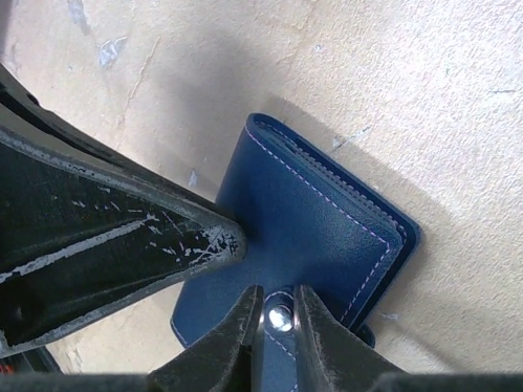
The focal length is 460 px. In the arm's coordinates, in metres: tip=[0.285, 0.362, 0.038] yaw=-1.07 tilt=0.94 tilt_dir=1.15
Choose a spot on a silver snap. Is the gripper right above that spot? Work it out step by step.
Silver snap: at (279, 319)
Spot straight below the gripper: (324, 276)
Offset right in the image ≈ -0.004 m
Offset up in the image ≈ -0.011 m
Image right, in the arm's axes = (cos(yaw), sin(yaw)) = (cos(-1.07), sin(-1.07)) = (0.480, -0.877)
Image up, in the arm's axes = (-sin(yaw), cos(yaw)) = (0.877, 0.480)
Move = offset right × image right + offset up × image up = -0.004 × (0.480, -0.877) + (-0.011) × (0.877, 0.480) = (-0.012, -0.002) m
Target = tip + move = (0.285, 0.362) + (-0.012, -0.002) = (0.273, 0.360) m
Length of the move = √((-0.012)² + (-0.002)²) = 0.012 m
Lined up (within 0.02 m)? 0.012 < 0.02, so yes
